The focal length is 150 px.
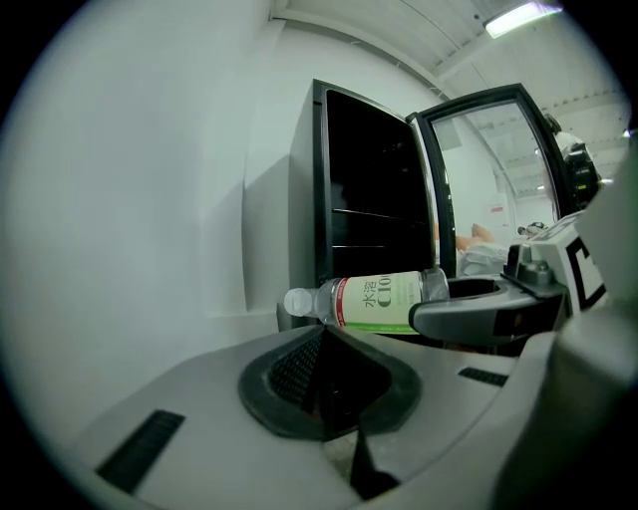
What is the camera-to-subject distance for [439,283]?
11.7cm

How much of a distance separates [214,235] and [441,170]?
73.5 centimetres

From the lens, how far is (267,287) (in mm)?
578

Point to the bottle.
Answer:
(384, 301)

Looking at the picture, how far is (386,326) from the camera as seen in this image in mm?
130

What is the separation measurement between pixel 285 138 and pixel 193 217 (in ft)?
1.698

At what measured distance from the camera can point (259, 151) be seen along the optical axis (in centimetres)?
55.7

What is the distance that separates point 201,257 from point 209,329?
25.0cm

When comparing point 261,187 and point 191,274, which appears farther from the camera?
point 261,187

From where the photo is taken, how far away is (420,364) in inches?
1.84

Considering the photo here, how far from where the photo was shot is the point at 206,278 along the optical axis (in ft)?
1.425

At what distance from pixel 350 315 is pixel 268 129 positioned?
80.3cm

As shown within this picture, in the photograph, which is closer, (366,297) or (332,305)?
(366,297)

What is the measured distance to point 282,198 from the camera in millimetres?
595

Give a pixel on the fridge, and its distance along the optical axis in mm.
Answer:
(365, 199), 595 mm

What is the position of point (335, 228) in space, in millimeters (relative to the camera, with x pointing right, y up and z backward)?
(60, 101, -623)

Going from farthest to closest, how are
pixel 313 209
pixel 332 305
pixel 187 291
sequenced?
pixel 187 291 → pixel 313 209 → pixel 332 305

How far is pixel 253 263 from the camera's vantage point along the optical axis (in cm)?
56.2

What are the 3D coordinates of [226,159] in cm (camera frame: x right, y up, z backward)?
(-34.9, 34.5, -45.3)
